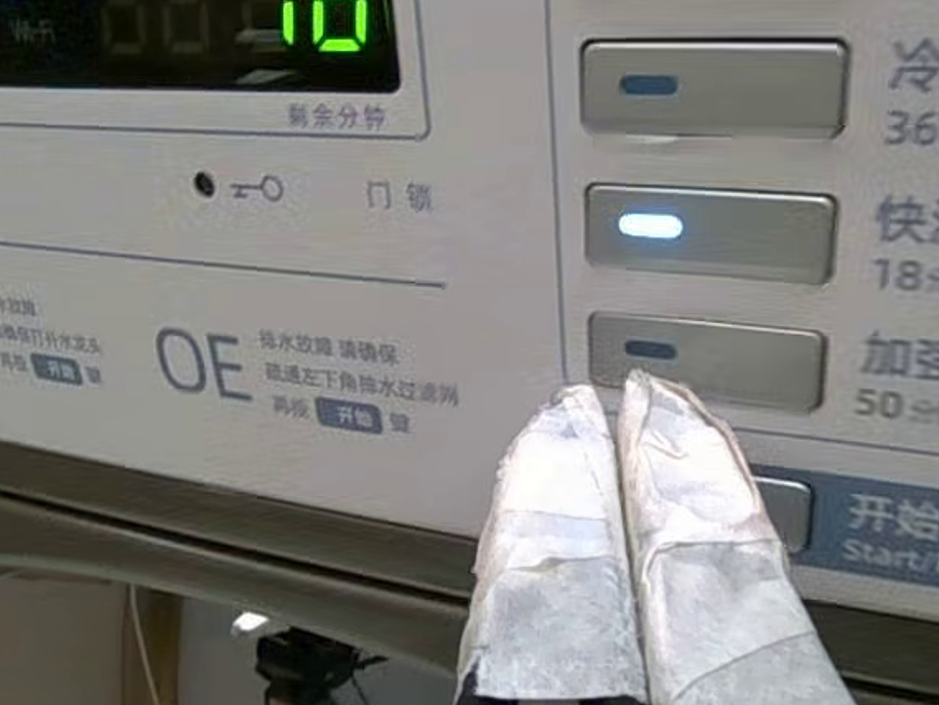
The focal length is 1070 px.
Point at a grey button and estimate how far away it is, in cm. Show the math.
Pixel: (722, 89)
Edge pixels: (582, 88), (844, 88)
Size in pixels = 844 - 582 = 262 px
Real size ≈ 3.0 cm
Distance = focal length * real size / size in pixels = 1070 * 3.0 / 262 = 12.3 cm
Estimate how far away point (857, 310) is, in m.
0.124
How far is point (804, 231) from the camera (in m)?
0.122
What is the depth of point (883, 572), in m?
0.141
